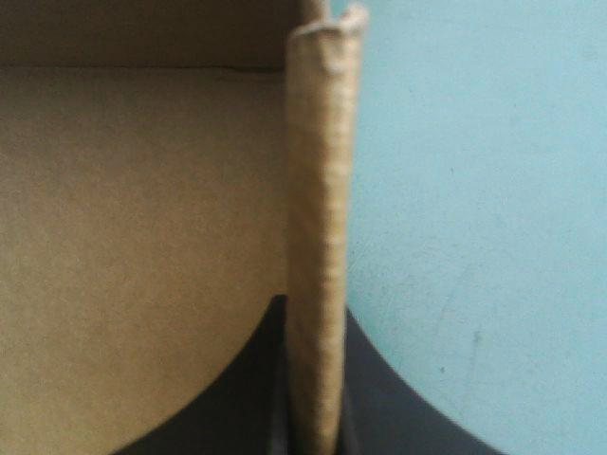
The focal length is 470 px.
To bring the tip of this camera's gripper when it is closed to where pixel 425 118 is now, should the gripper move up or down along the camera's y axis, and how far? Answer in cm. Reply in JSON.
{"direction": "up", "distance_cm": 11.6}

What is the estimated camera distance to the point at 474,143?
0.432m

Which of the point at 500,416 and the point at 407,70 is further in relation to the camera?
the point at 407,70

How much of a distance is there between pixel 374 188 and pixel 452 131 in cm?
9.2

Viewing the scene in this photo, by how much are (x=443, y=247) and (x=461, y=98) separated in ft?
0.489

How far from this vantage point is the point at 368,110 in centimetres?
45.7

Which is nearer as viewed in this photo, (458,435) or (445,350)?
(458,435)

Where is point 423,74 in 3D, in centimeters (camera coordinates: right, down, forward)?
(11.9, -12.9, 46.2)

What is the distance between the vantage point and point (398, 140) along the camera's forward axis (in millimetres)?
442

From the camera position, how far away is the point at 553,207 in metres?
0.405

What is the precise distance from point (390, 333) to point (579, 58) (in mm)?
316

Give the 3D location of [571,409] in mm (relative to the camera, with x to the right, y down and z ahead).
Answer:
(202, 153, 355)

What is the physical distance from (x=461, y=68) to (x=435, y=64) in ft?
0.080

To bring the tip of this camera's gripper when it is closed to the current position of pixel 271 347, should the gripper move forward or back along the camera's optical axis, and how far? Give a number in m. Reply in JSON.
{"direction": "back", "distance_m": 0.031}

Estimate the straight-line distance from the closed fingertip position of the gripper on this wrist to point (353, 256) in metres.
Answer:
0.293

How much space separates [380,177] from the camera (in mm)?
432

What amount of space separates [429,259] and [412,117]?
0.139 meters

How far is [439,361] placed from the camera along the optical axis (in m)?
0.376

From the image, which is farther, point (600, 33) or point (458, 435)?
point (600, 33)

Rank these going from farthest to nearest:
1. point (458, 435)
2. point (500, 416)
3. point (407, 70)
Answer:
point (407, 70)
point (500, 416)
point (458, 435)

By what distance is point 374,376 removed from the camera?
0.082 m

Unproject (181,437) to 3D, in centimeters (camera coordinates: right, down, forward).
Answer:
(-1.6, 3.1, 6.3)

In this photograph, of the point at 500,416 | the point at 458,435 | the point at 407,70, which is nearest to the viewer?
the point at 458,435

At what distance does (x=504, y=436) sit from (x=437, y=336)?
0.274 ft

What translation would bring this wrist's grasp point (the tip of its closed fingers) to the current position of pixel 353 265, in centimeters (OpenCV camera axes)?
(4.3, 2.1, 28.7)

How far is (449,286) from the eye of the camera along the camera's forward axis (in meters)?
0.393

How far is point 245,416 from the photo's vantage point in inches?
2.68
